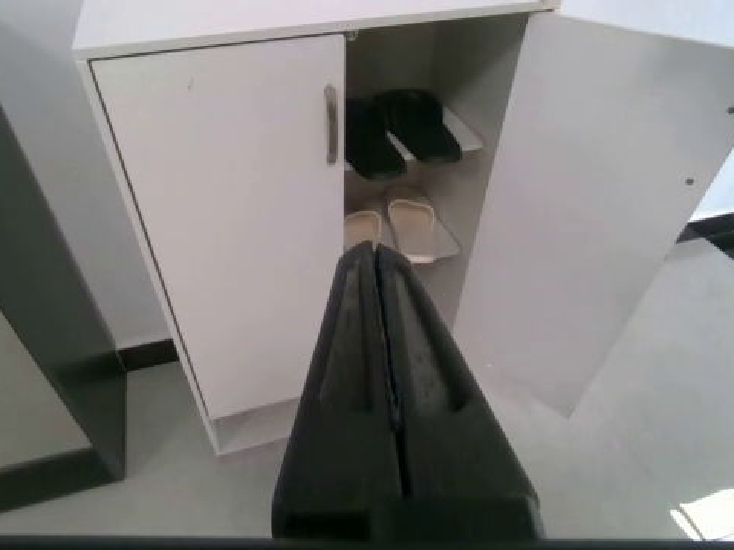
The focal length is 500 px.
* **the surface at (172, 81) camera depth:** 46.7 centimeters
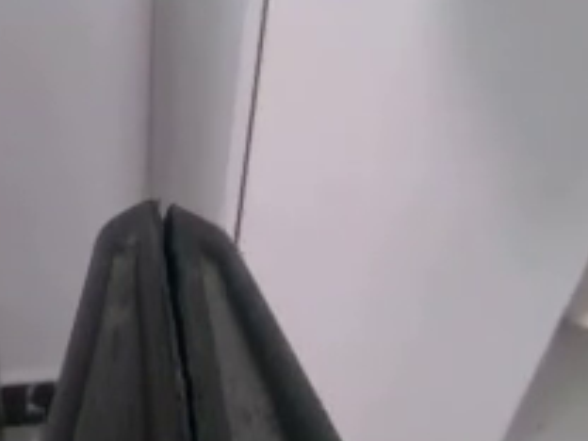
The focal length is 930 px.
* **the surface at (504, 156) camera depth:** 58.6 centimeters
